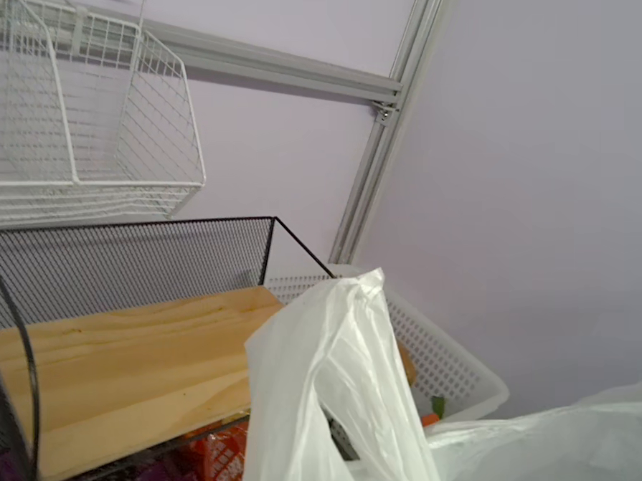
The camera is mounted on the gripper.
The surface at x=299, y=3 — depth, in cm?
About 60 cm.
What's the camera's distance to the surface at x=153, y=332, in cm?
About 45 cm.
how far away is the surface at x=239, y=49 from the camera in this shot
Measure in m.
About 0.54 m.
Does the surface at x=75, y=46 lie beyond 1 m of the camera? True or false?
False.
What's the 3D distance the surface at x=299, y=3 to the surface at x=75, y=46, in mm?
About 285 mm.
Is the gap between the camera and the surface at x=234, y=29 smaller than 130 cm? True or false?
True.
